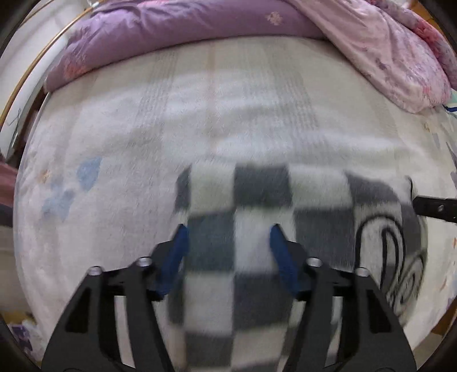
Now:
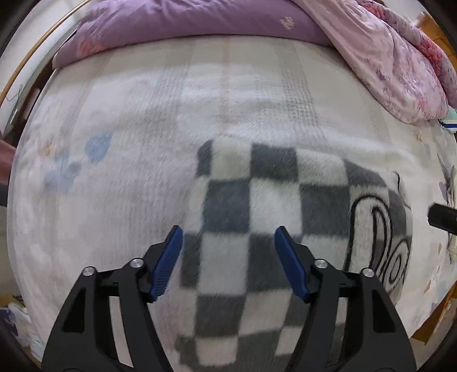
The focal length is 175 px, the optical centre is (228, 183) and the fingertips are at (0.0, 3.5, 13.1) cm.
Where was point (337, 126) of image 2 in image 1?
[340, 126]
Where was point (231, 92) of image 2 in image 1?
[218, 102]
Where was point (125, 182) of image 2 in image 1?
[115, 210]
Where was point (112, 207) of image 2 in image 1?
[106, 235]
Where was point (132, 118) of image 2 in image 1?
[118, 141]
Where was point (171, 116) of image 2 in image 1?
[156, 136]
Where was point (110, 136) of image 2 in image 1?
[99, 161]
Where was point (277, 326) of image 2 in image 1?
[274, 356]
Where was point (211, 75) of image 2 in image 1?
[196, 86]
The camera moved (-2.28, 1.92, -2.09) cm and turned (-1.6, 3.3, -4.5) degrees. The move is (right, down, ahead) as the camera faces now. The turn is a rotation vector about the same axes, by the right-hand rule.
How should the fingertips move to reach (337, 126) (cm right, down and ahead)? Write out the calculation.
Same point in image 1: (340, 126)
Lens distortion: too large to triangulate
Estimated depth ≈ 25.1 cm
Right of the camera ≈ 19.0 cm
Down from the camera ≈ -10.0 cm
Offset = (right, down, depth) - fingertips = (19.0, -10.0, 25.1) - (0.0, 3.5, 13.1) = (19.0, -13.5, 12.0) cm
Would closing now pinch that exact spot? no
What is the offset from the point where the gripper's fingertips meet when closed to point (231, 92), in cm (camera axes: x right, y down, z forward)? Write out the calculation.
Same point in image 1: (218, 102)
Lens distortion: noticeable, but triangulation still works here
Corrected for the turn = (218, 102) rotated by (1.6, -3.3, 4.5) degrees = (214, 95)
Parallax in x = 214 - 231 = -17 px
Pixels from centre = 214 - 228 = -14 px
Depth = (focal length × move right - pixels from centre × move ahead) / parallax = (175 × (-2.28) - (-14) × (-2.09)) / (-17) = (-399 - 29.26) / (-17) = -428.26 / (-17) = 25.2 cm
Right of the camera ≈ 0.4 cm
Down from the camera ≈ -14.4 cm
Offset = (right, down, depth) - fingertips = (0.4, -14.4, 25.2) - (0.0, 3.5, 13.1) = (0.4, -17.9, 12.1) cm
Would closing now pinch that exact spot? no
